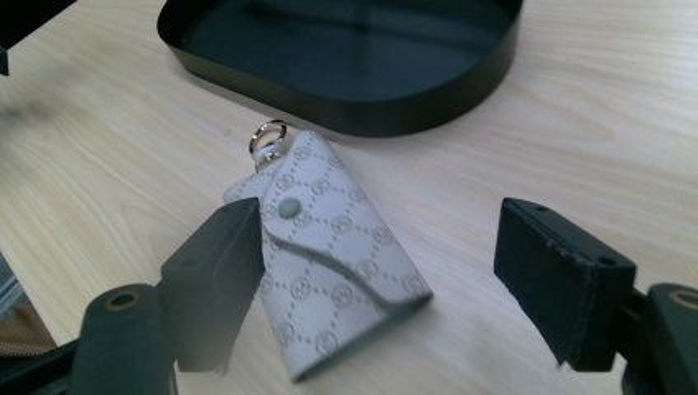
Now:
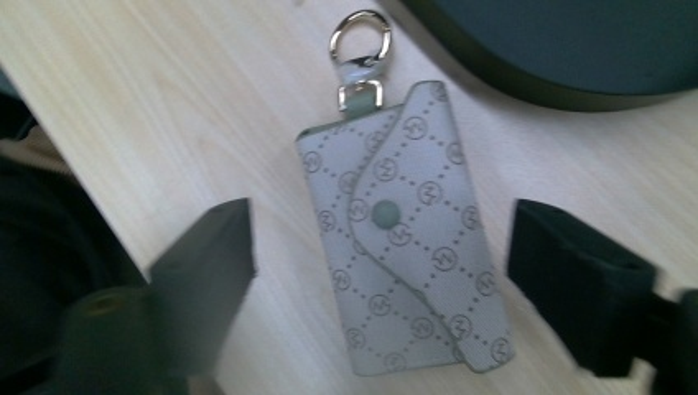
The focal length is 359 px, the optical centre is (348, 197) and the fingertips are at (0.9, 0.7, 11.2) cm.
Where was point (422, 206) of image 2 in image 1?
[316, 195]
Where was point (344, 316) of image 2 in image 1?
[271, 317]
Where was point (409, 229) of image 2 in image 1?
[309, 212]
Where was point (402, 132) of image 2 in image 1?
[293, 157]
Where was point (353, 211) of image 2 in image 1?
[264, 214]
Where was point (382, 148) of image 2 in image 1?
[281, 169]
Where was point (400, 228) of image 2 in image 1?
[301, 214]
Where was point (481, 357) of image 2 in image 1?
[393, 289]
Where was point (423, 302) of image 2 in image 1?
[336, 268]
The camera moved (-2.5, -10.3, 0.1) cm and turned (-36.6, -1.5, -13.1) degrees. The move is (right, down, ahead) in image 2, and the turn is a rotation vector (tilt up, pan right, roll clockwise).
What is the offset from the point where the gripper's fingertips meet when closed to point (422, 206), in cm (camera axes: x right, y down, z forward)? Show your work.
Same point in image 1: (316, 195)
Lens distortion: small
Corrected for the turn = (316, 195) rotated by (36.6, 1.5, 13.1) degrees = (352, -79)
Disparity in y = -79 − 206 = -285 px
Pixels from centre = -79 − 197 = -276 px
Depth = (focal length × move down − pixels from centre × move ahead) ÷ disparity = (359 × (-10.3) − (-276) × 0.1) ÷ (-285) = (-3697.7 − (-27.6)) ÷ (-285) = -3670.1 ÷ (-285) = 12.9 cm
Right of the camera = (x − centre x) × depth ÷ focal length = (422 − 348) × 12.9 ÷ 359 = 2.7 cm
Down from the camera = (y − centre y) × depth ÷ focal length = (206 − 197) × 12.9 ÷ 359 = 0.3 cm
Offset = (right, down, depth) − fingertips = (2.7, 0.3, 12.9) − (0.9, 0.7, 11.2) = (1.8, -0.4, 1.7) cm
Would the fingertips close on that exact spot? no
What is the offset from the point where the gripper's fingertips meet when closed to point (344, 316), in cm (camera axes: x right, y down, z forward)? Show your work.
Same point in image 1: (271, 317)
Lens distortion: small
Corrected for the turn = (271, 317) rotated by (36.6, 1.5, 13.1) degrees = (282, 61)
Disparity in y = 61 − 316 = -255 px
Pixels from centre = 61 − 197 = -136 px
Depth = (focal length × move down − pixels from centre × move ahead) ÷ disparity = (359 × (-10.3) − (-136) × 0.1) ÷ (-255) = (-3697.7 − (-13.6)) ÷ (-255) = -3684.1 ÷ (-255) = 14.4 cm
Right of the camera = (x − centre x) × depth ÷ focal length = (344 − 348) × 14.4 ÷ 359 = -0.2 cm
Down from the camera = (y − centre y) × depth ÷ focal length = (316 − 197) × 14.4 ÷ 359 = 4.8 cm
Offset = (right, down, depth) − fingertips = (-0.2, 4.8, 14.4) − (0.9, 0.7, 11.2) = (-1.1, 4.1, 3.2) cm
Would the fingertips close on that exact spot? no
